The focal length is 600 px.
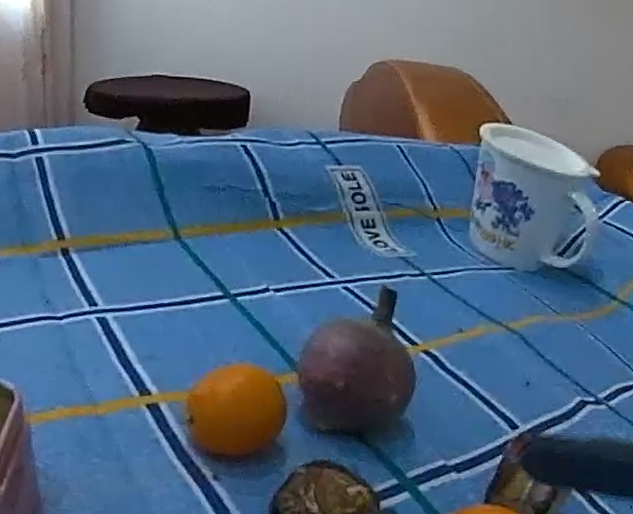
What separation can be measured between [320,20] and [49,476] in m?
2.45

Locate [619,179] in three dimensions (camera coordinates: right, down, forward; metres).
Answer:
(1.350, -0.377, 2.369)

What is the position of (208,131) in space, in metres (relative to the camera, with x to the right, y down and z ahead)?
(-0.361, -0.445, 2.043)

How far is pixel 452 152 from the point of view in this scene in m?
0.57

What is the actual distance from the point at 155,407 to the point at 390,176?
32.1 cm

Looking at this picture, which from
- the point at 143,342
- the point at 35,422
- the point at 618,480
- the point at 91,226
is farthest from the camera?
the point at 91,226

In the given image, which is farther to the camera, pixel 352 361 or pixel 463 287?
pixel 463 287

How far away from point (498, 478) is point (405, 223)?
0.981 feet

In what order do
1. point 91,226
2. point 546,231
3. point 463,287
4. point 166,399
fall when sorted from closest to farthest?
1. point 166,399
2. point 91,226
3. point 463,287
4. point 546,231

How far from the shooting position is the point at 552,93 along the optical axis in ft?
8.22

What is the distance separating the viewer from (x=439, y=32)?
2.40 meters

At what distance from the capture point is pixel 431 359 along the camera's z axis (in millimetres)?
314

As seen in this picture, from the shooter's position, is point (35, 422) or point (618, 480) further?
point (35, 422)

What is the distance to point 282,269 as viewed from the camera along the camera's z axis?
381 mm

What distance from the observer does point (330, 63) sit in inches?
96.44

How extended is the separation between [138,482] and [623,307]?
398mm

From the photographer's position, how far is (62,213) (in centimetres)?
36.1

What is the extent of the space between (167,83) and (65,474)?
85.66 inches

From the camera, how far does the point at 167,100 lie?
195.6 cm

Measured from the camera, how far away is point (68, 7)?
6.920ft

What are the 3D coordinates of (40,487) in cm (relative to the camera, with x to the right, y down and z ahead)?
(-9.7, 8.2, 18.5)

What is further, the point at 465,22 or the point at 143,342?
the point at 465,22

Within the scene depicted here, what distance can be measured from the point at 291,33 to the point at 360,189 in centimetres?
212.1
